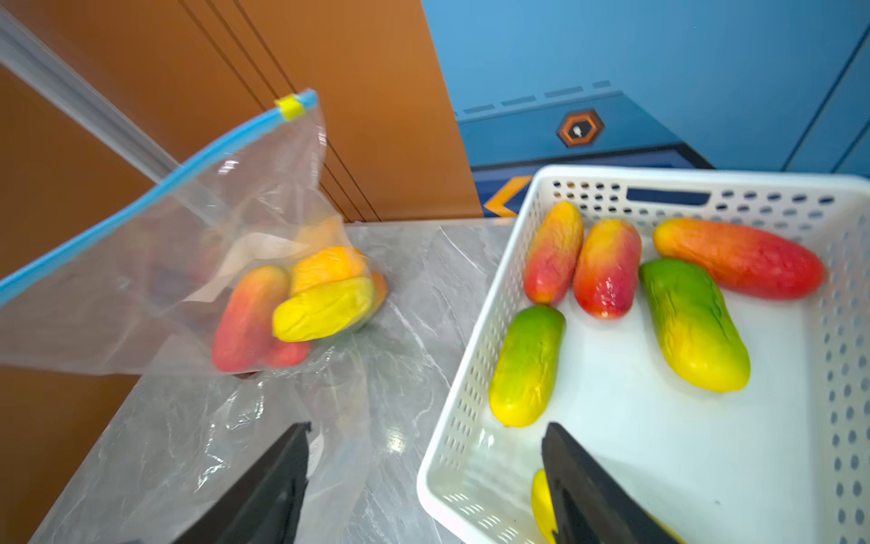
I need to move sideways to line up with the mango at (702,346), and the move is 22.0 centimeters to the right.
The camera depth at the mango at (702,346) is 24.4 centimeters.
The gap from the gripper tips to the white basket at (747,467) is around 29.5 centimeters.
